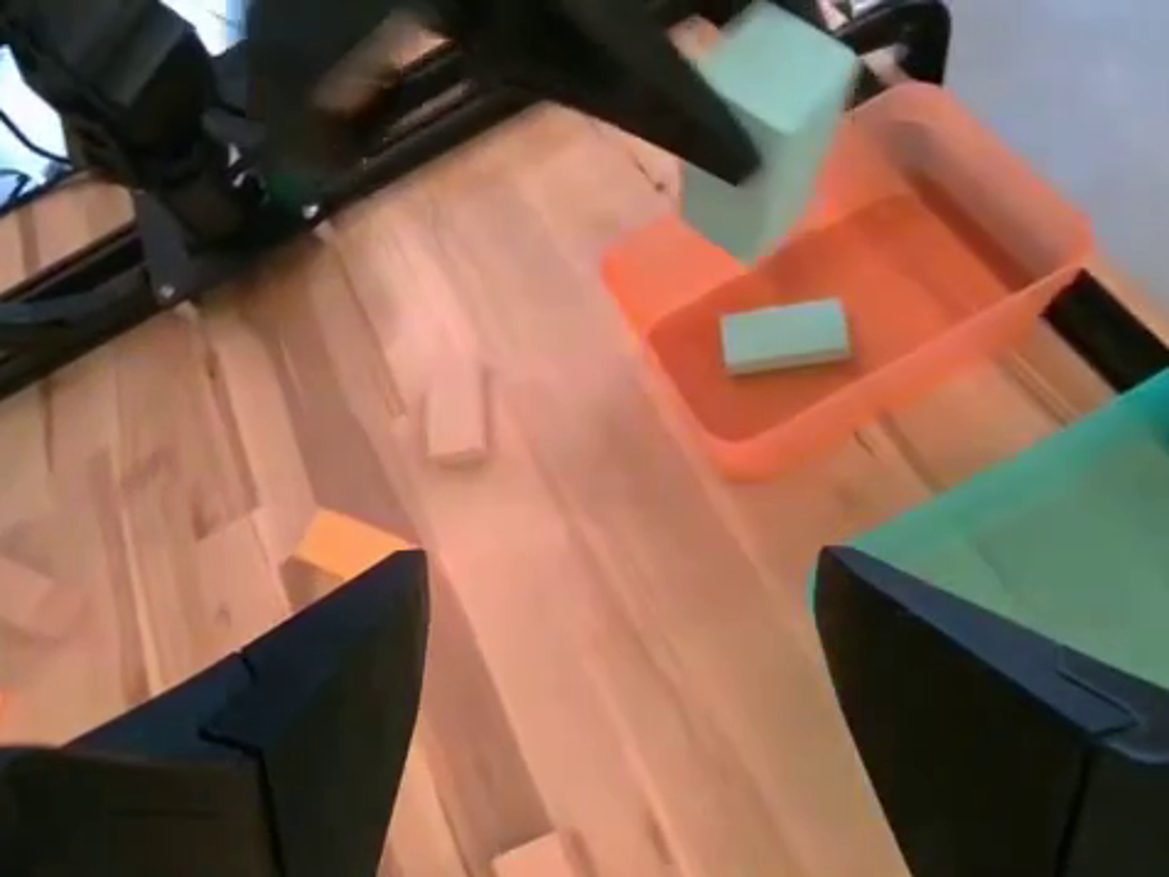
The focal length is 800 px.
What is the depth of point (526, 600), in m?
0.400
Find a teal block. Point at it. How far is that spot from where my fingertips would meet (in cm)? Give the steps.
Where the fingertips would meet: at (633, 579), depth ≈ 10.9 cm
Teal block: at (789, 335), depth ≈ 40.7 cm
Ahead = object depth - fingertip depth = 40.7 - 10.9 = 29.8 cm
Right of the fingertips ≈ 10.9 cm
Down from the fingertips ≈ -7.4 cm
Straight-line distance = √(ahead² + right² + down²) = √(29.8² + 10.9² + (-7.4)²) = 32.6 cm
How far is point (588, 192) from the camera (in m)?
0.504
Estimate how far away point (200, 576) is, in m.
0.454
